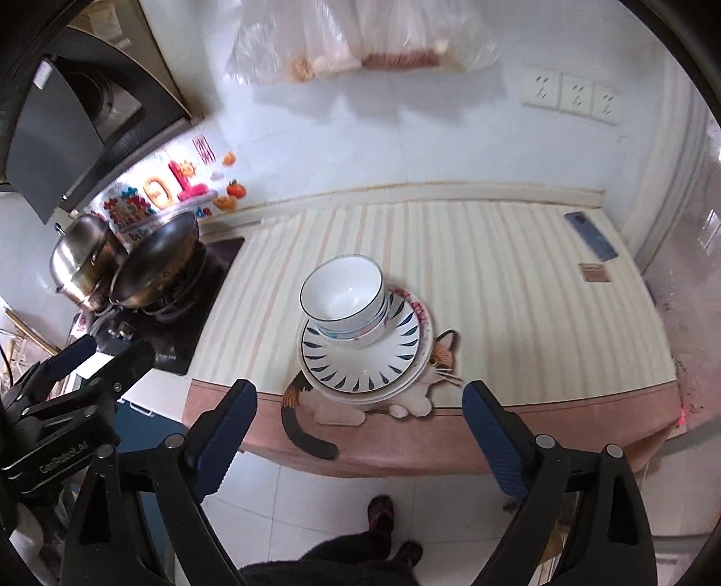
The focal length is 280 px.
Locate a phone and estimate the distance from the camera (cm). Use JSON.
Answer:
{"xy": [590, 235], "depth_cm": 45.2}

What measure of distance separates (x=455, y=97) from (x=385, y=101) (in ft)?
0.453

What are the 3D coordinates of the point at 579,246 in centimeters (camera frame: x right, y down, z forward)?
(47.8, -12.9, 45.3)

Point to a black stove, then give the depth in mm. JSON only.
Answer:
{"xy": [189, 298], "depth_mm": 574}

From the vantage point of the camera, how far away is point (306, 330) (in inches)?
16.96

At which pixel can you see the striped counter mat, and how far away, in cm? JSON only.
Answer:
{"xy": [496, 271], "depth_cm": 46.8}

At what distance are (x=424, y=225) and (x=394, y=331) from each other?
0.901 feet

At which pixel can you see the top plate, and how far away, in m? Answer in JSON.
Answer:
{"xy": [361, 365], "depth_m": 0.402}

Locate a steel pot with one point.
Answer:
(81,257)

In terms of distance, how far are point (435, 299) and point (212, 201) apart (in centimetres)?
66.1

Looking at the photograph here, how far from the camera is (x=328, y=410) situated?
1.298 feet

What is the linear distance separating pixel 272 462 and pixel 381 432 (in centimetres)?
96.6

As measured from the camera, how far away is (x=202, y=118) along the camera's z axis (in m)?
0.426

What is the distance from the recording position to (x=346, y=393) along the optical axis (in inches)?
14.11

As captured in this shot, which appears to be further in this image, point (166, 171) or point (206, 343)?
point (166, 171)

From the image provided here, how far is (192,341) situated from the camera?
52.8 cm

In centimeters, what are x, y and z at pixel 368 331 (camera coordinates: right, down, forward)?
(1.3, 3.2, 35.9)

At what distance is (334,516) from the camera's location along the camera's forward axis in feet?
2.928

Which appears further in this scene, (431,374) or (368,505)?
(368,505)

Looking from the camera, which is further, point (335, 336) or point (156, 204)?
point (156, 204)

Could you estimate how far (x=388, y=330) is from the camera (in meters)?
0.426

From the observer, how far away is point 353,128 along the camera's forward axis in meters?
0.494

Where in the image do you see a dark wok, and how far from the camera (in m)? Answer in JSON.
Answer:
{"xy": [158, 257], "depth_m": 0.618}
